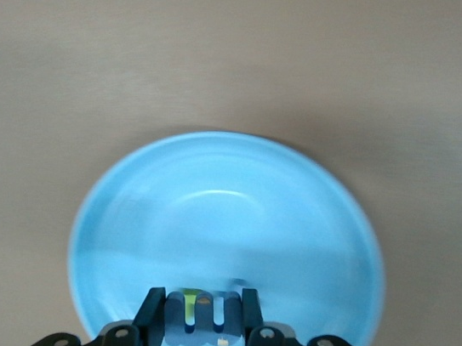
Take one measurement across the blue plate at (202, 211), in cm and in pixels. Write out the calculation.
Actual size ≈ 18.7 cm
Edge pixels: (73, 230), (377, 245)
Apparent size = √((377 - 73)² + (245 - 230)²) = 304 px
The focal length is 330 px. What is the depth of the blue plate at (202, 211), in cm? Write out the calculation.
Distance = focal length × actual size / apparent size = 330 × 18.7 / 304 = 20.3 cm
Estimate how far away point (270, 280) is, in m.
0.226
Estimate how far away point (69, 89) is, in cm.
21.9
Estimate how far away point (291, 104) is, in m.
0.203
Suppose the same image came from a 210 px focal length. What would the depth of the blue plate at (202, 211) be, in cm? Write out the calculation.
Distance = focal length × actual size / apparent size = 210 × 18.7 / 304 = 12.9 cm
